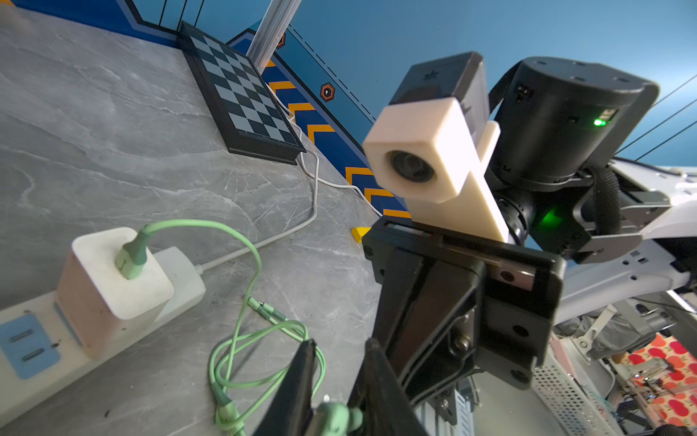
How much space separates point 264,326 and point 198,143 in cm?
27.3

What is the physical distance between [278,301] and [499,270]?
0.826 ft

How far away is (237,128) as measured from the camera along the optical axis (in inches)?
15.69

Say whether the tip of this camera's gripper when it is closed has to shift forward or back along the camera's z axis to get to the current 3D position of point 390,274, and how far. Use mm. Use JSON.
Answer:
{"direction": "forward", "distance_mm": 38}

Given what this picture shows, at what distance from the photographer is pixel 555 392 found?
2.144 ft

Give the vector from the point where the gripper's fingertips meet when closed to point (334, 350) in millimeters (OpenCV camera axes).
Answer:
(-9, 115, 220)

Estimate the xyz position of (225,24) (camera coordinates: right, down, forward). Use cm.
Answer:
(-27.3, -42.0, 57.8)

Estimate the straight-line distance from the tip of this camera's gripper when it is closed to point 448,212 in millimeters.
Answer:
81

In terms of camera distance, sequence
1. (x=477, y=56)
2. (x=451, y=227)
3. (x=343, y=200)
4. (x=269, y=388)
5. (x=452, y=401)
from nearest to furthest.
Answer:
(x=477, y=56) → (x=451, y=227) → (x=269, y=388) → (x=452, y=401) → (x=343, y=200)

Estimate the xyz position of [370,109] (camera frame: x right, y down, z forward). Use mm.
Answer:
(80, -265, 664)

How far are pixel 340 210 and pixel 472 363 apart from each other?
1.402 feet

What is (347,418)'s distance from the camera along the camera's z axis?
84 mm

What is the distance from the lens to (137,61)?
1.266 feet

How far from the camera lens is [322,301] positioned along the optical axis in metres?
0.352

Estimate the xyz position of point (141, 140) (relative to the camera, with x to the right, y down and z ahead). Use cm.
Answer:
(-25.1, -8.6, 30.7)

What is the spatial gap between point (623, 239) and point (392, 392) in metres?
0.214

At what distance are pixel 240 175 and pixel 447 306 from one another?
365 mm

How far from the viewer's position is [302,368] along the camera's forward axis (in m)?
0.075

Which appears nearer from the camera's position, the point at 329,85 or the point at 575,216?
the point at 575,216

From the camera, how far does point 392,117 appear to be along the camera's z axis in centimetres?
9.3

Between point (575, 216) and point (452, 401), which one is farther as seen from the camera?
point (452, 401)

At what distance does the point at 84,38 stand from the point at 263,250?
14.84 inches

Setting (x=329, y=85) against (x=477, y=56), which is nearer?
(x=477, y=56)

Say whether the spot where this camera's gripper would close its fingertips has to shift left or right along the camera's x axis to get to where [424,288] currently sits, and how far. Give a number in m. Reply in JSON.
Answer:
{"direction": "right", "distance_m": 0.041}

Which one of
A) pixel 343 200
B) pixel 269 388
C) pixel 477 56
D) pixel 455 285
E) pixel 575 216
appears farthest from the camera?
pixel 343 200

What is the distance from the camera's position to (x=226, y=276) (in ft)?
0.905

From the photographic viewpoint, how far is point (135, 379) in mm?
181
